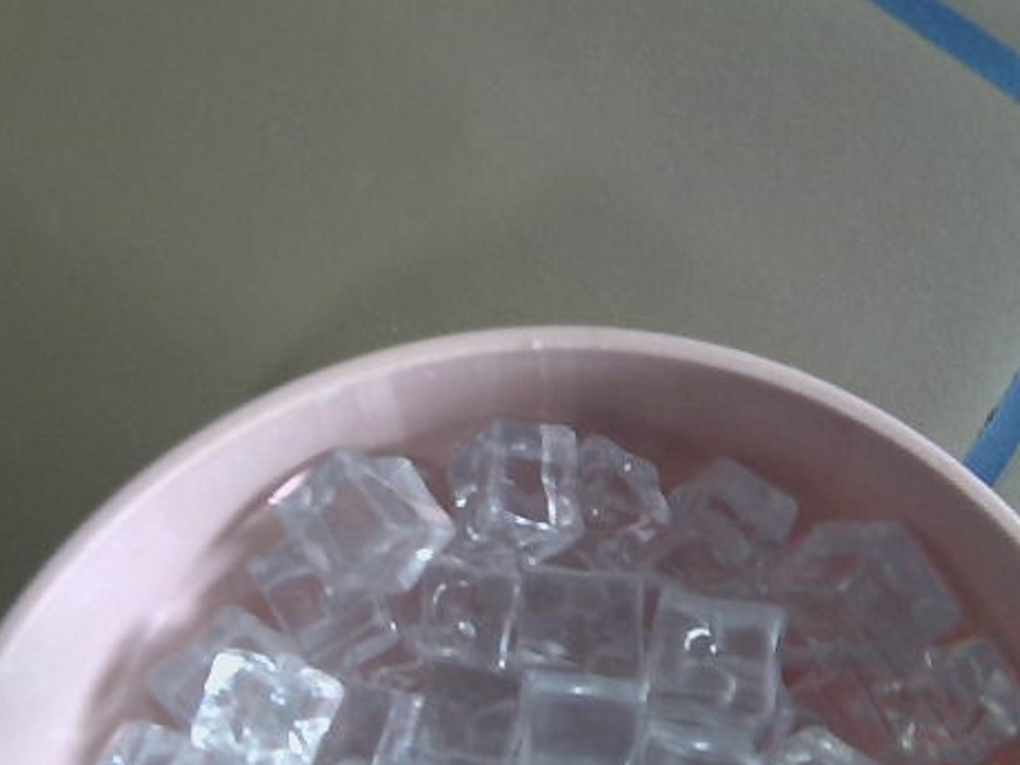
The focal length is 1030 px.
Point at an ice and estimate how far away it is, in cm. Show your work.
Pixel: (514, 477)
Edge pixels: (515, 421), (515, 548)
Apparent size = 548 − 421 = 127 px
Physical size ≈ 2.5 cm
Depth = focal length × physical size ÷ apparent size = 1030 × 2.5 ÷ 127 = 20.3 cm
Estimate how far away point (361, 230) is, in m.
0.254
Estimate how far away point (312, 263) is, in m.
0.253
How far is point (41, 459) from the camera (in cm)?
25.0
